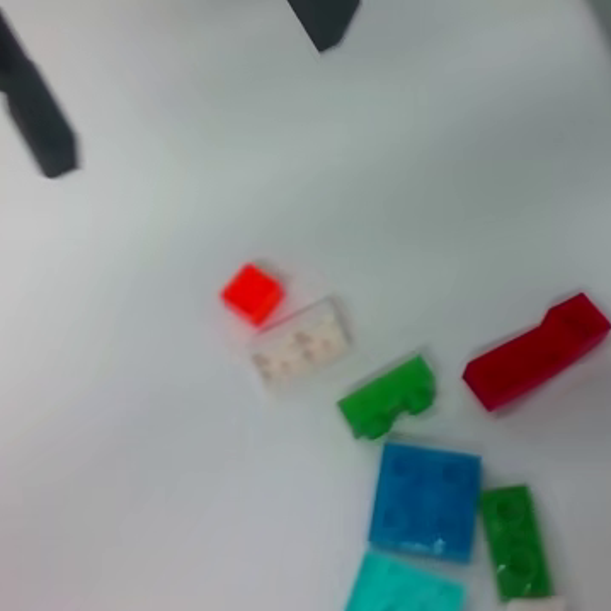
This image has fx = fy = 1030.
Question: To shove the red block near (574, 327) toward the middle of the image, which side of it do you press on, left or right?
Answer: right

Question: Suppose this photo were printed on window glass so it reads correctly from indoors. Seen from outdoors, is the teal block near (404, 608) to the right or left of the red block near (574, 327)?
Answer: right

